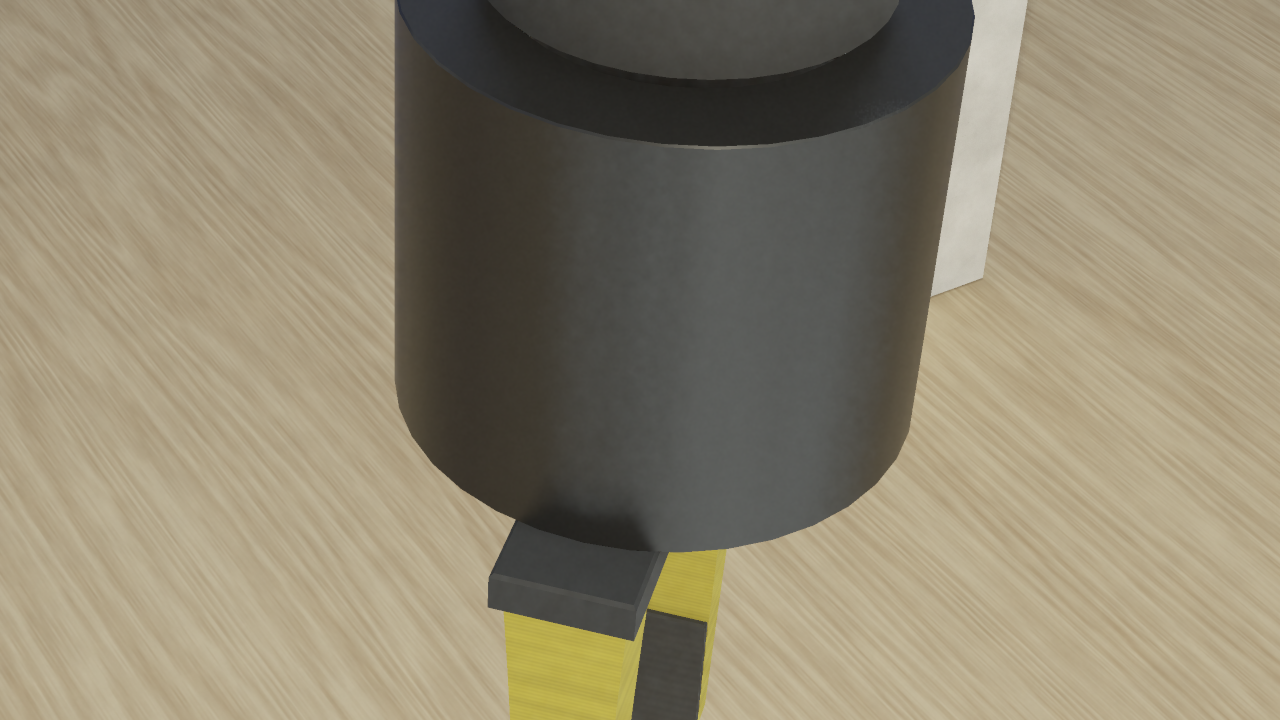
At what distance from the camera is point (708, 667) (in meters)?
0.424

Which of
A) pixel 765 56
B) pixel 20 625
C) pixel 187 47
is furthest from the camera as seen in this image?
pixel 187 47

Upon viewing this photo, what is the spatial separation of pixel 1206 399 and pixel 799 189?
1.868 meters

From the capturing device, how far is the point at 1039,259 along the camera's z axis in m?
2.250

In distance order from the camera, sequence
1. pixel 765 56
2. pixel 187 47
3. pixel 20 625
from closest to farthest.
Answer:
1. pixel 765 56
2. pixel 20 625
3. pixel 187 47

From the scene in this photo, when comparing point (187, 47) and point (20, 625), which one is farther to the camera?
point (187, 47)

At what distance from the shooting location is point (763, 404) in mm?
307

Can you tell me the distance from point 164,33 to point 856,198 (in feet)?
7.406

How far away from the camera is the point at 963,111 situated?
2.083 m

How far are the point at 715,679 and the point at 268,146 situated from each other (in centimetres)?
77.0

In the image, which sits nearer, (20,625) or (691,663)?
(691,663)

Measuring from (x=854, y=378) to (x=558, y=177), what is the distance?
4.9 centimetres

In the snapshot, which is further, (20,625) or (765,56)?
(20,625)

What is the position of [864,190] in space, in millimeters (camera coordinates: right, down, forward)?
(26, -19, 294)

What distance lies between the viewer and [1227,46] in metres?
2.565

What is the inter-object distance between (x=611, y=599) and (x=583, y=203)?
52 millimetres

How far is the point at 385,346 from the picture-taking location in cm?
210.2

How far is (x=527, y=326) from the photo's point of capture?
303mm

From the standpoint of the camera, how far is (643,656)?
417 mm

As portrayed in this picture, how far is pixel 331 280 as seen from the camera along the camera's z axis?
7.124 feet

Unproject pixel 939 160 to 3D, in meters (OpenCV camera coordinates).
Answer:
(0.036, -0.024, 0.306)

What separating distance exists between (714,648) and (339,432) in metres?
0.367

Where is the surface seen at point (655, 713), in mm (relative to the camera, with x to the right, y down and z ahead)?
(3, 58, 424)
